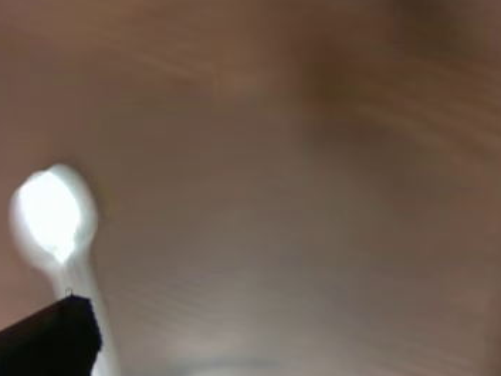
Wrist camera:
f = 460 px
[request] Straight-line distance, gripper fingertips to the white plastic utensil near (54,210), in cm? Digits only.
[reply] 30.0
